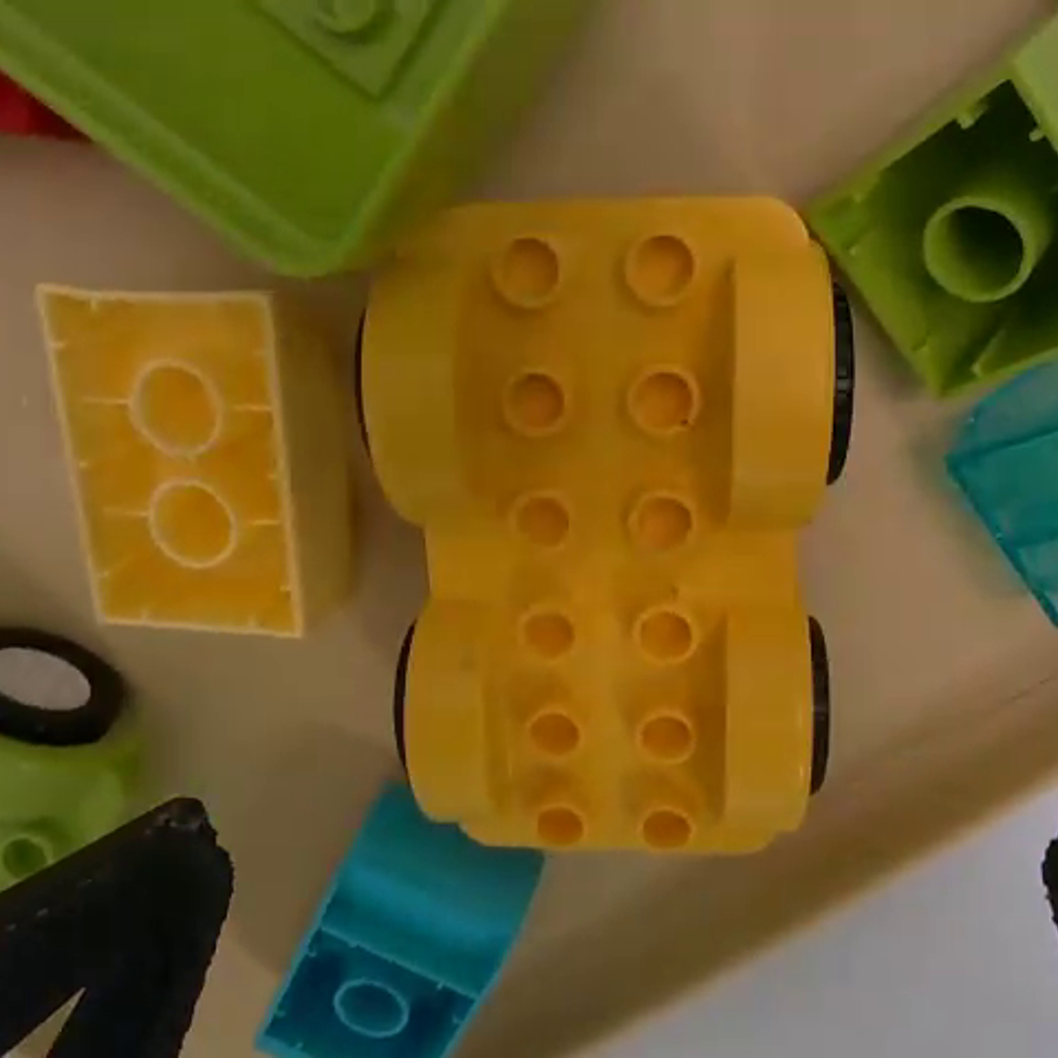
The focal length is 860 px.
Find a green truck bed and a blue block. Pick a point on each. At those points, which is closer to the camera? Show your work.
Green truck bed: at (303, 111), depth: about 9.7 cm
Blue block: at (397, 929), depth: about 14.4 cm
Depths: 9.7 < 14.4
Closer: green truck bed
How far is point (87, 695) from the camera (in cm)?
14.7
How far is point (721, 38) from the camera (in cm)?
11.5
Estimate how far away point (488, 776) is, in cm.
12.2
